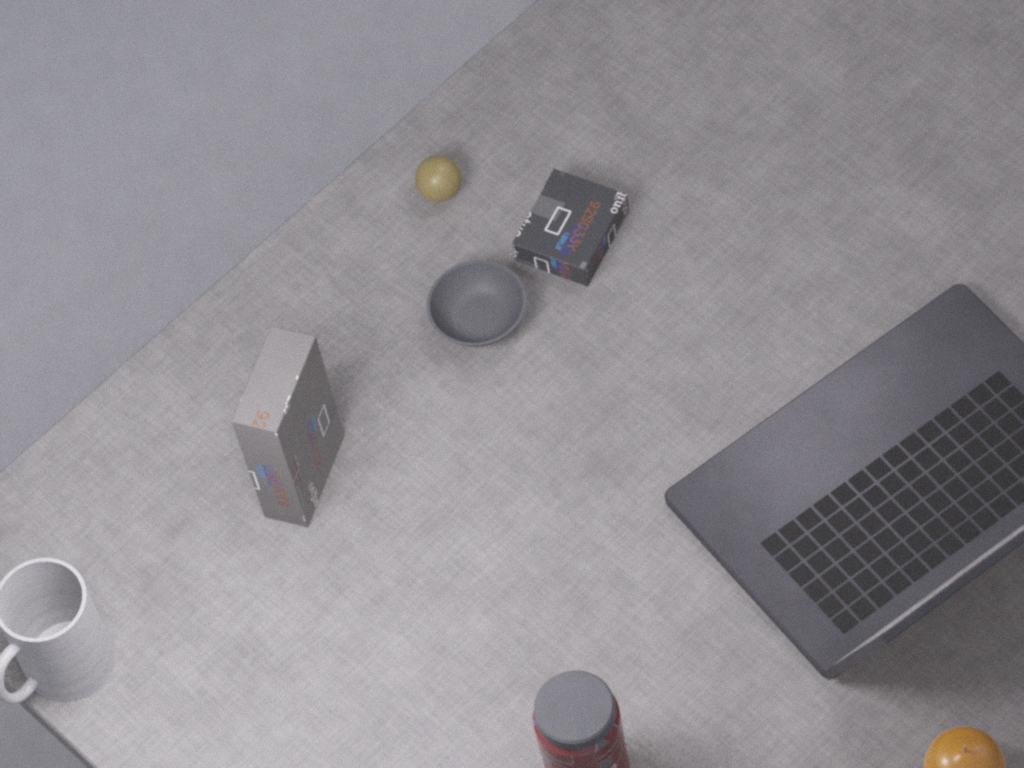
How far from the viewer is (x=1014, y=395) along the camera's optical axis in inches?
121.29

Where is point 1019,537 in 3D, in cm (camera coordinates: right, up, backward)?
(39.7, -12.0, -280.1)

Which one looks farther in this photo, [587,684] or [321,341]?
[321,341]

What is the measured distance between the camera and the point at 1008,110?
324.7 centimetres

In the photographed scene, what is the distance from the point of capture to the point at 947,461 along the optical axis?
3.055 metres

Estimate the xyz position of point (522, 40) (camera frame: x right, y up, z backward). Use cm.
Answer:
(1.0, 32.1, -334.6)

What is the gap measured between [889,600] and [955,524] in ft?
0.297

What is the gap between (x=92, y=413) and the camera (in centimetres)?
318.8

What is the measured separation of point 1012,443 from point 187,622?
72.2cm

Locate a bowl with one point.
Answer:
(476, 303)

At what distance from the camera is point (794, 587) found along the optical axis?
3.010m

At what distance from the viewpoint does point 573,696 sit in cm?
284.1

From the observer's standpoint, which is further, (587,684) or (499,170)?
(499,170)

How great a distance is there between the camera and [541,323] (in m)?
3.185

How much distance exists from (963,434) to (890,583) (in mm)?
156

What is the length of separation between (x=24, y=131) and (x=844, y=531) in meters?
1.517

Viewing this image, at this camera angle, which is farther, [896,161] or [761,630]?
[896,161]

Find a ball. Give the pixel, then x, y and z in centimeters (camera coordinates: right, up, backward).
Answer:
(438, 178), at (-6.6, 18.5, -322.9)

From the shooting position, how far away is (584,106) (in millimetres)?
3300
